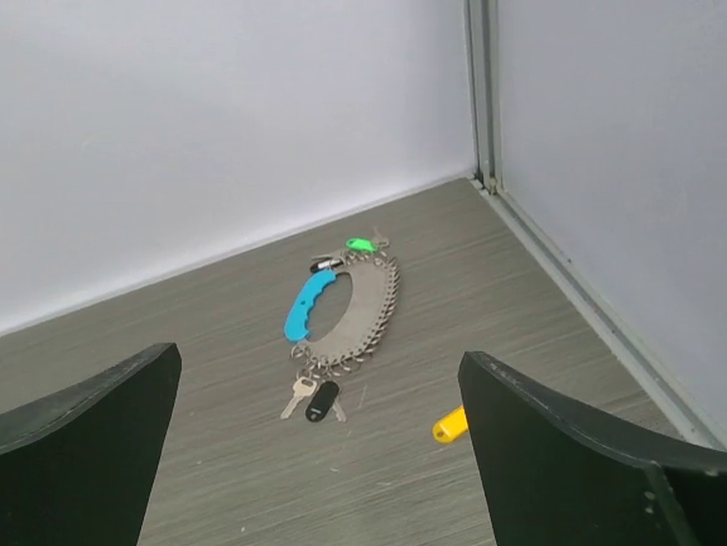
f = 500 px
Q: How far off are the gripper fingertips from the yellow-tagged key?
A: About 0.325 m.
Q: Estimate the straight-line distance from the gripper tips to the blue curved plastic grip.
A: About 0.423 m.
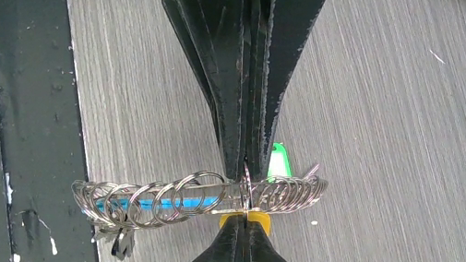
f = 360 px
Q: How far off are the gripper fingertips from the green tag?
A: About 0.177 m.
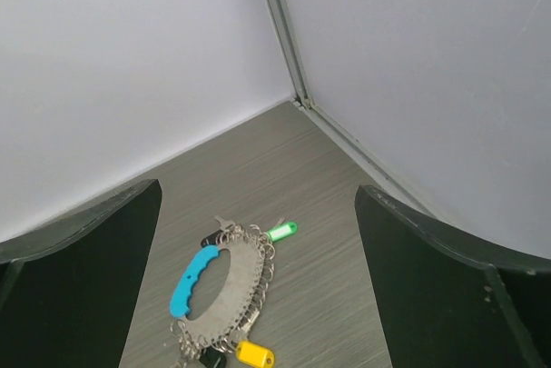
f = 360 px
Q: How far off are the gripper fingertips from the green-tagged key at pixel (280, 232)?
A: About 0.394 m.
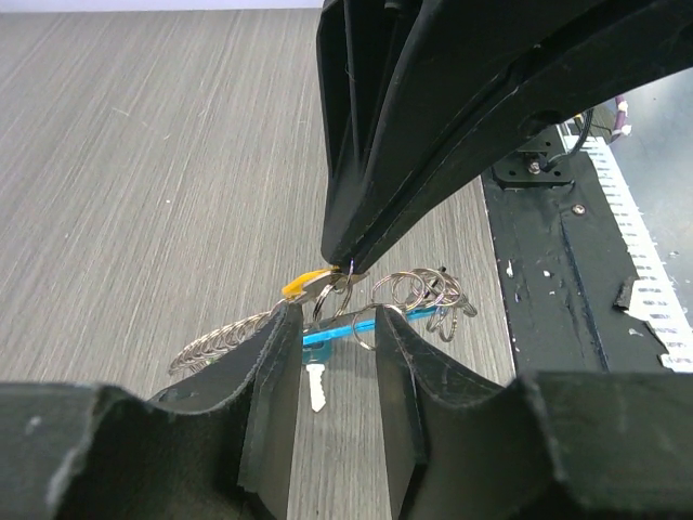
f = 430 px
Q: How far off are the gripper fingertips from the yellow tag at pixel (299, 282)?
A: About 0.020 m.
